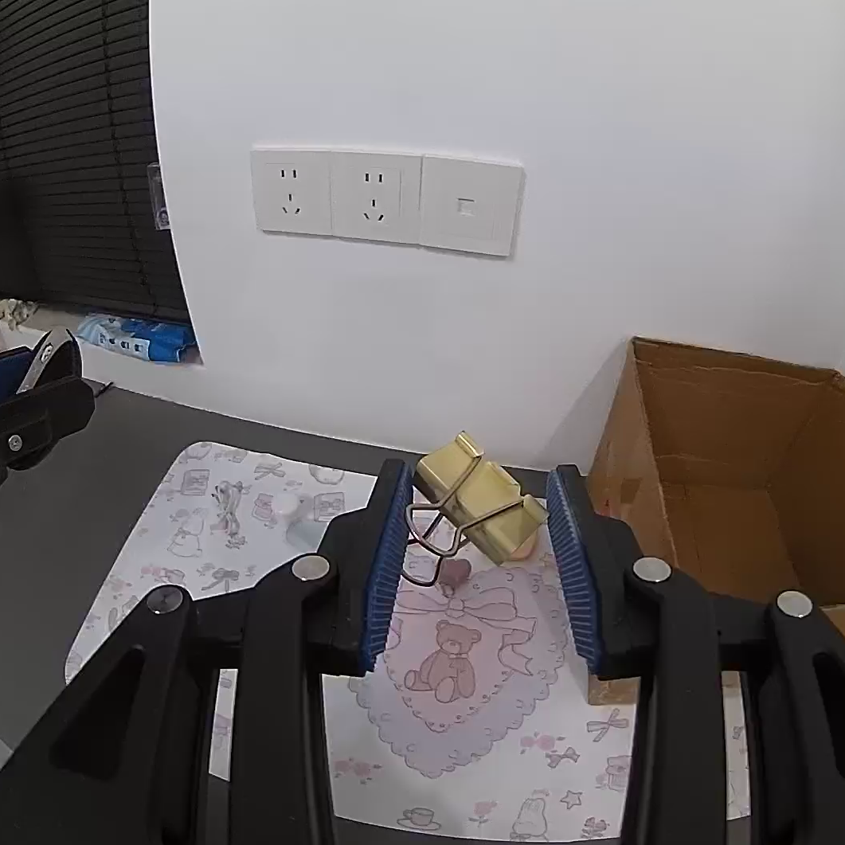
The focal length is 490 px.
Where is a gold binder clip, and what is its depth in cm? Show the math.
Location: (478, 501)
Edge pixels: (417, 465), (510, 555)
Apparent size = sqrt((510 - 417)^2 + (555 - 465)^2) = 129 px
Actual size: about 3.3 cm
Depth = focal length * actual size / apparent size = 490 * 3.3 / 129 = 12.5 cm
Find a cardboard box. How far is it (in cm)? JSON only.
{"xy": [760, 483], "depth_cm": 55.9}
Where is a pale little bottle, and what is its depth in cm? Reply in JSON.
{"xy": [299, 518], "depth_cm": 51.1}
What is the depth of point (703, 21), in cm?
29.1
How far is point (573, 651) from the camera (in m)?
0.410
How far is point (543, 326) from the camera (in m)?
0.479
